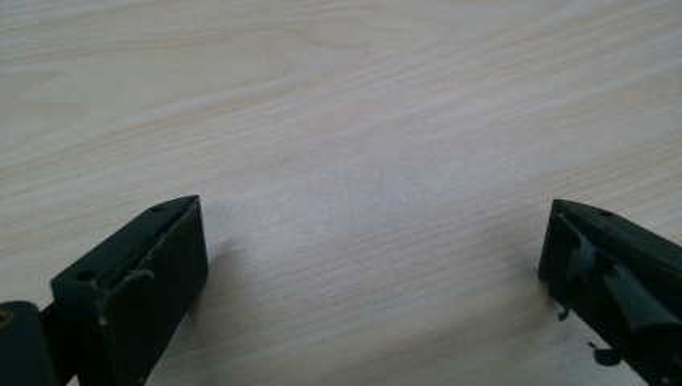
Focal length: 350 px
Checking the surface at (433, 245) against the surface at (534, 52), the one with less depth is the surface at (433, 245).
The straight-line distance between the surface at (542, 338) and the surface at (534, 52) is 4.2 in.
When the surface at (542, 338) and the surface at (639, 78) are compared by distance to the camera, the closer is the surface at (542, 338).
